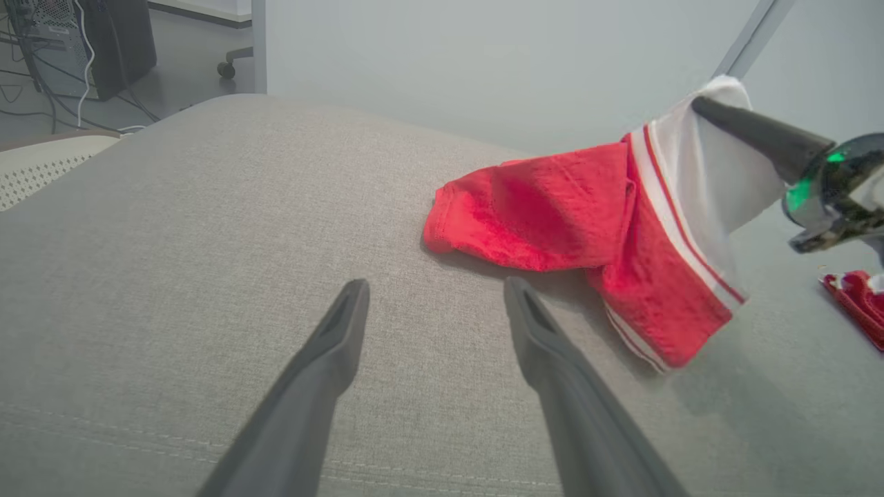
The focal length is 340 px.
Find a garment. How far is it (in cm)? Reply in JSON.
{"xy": [624, 209], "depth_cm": 24.0}
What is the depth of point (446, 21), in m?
0.67
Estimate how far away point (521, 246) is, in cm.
26.0
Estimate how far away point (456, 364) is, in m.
0.21
